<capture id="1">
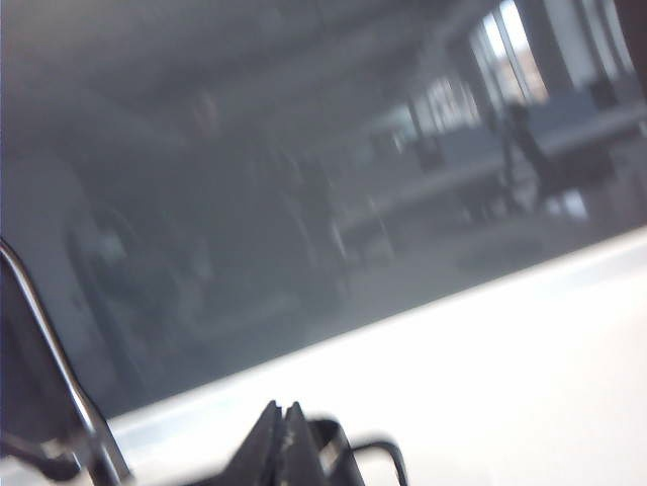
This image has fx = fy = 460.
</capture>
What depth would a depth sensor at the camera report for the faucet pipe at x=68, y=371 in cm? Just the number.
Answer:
57.7
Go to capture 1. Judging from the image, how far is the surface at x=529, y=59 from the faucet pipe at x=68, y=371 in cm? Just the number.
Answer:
71.7
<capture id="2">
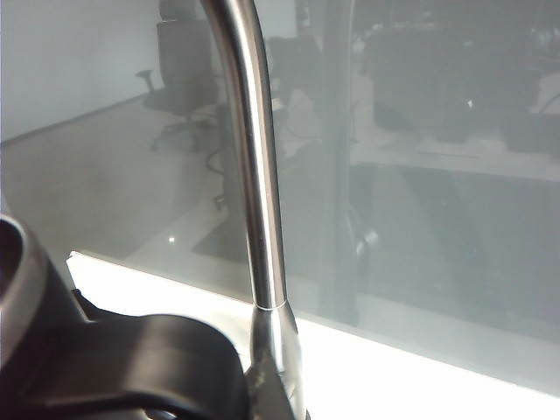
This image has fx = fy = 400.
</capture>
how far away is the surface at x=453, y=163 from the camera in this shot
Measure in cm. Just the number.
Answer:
25.8
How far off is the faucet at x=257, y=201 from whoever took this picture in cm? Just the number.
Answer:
24.5
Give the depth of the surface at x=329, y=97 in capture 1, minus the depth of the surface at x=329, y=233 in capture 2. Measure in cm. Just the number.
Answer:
29.0
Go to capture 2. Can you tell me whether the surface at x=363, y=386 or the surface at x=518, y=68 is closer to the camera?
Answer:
surface at x=518, y=68
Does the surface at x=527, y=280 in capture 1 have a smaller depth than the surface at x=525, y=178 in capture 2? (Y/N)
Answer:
N
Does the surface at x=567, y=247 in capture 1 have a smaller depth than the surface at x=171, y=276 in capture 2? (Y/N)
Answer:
N
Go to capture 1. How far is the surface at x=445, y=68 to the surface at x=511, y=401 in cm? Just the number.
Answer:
41.9
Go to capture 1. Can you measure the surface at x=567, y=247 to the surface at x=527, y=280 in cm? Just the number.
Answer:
7.4
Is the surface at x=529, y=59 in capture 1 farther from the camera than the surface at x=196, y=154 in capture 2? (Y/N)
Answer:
Y
